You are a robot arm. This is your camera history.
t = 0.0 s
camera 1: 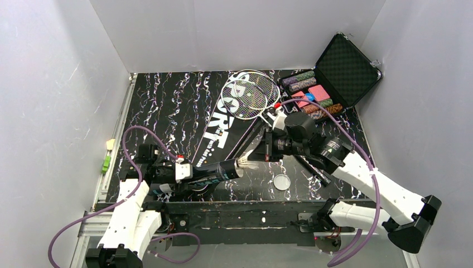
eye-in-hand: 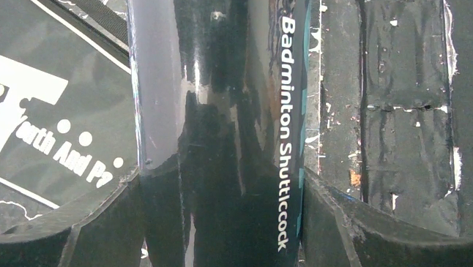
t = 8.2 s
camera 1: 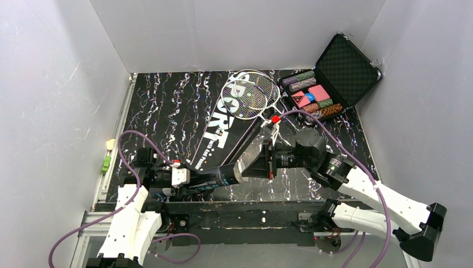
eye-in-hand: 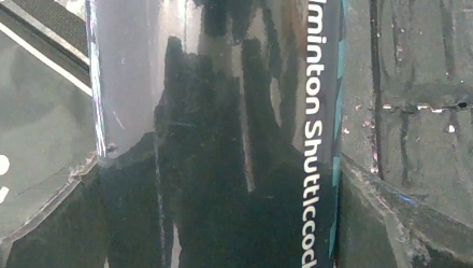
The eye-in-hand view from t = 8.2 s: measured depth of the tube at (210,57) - 9.3 centimetres
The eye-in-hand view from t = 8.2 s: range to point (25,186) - 28.5 centimetres
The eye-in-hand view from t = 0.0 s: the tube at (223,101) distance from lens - 9.4 centimetres
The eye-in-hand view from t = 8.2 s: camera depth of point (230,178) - 10.0 centimetres
